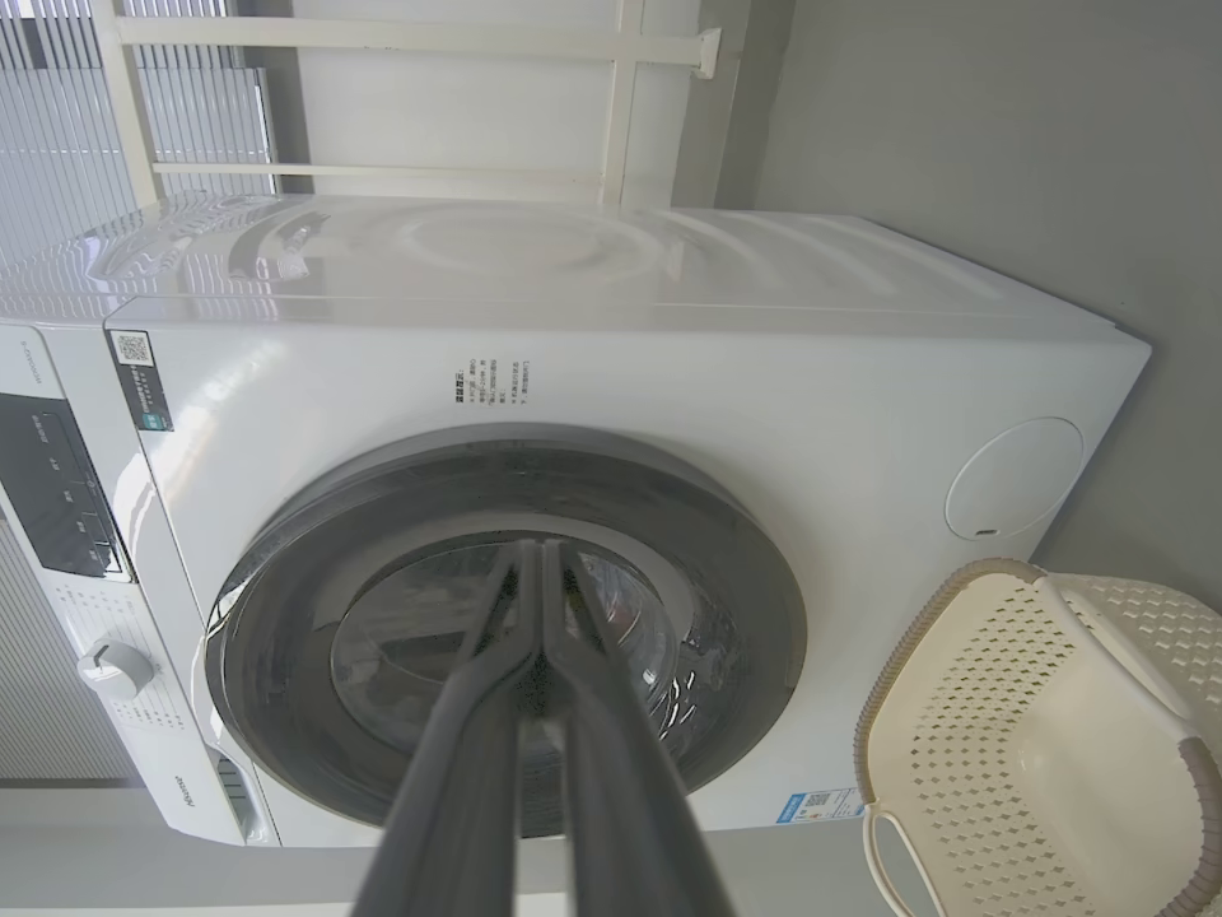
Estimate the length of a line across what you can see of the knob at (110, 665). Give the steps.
Actual span ≈ 5.4 cm
Edges: (92, 647), (138, 693)
Span in the image = √((138 - 92)² + (693 - 647)²) = 65 px
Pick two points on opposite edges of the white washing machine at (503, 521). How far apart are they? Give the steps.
Actual span ≈ 78.9 cm
Edges: (10, 521), (1048, 521)
Span in the image = 1048 - 10 = 1038 px
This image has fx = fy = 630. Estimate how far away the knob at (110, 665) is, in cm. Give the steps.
Distance = focal length × actual span / span in the image = 630 × 5.4 / 65 = 52.3 cm
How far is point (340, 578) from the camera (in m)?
0.451
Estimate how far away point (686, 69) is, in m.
1.119
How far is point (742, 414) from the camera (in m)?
0.419
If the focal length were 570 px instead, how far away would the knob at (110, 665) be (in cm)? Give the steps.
Distance = focal length × actual span / span in the image = 570 × 5.4 / 65 = 47.4 cm
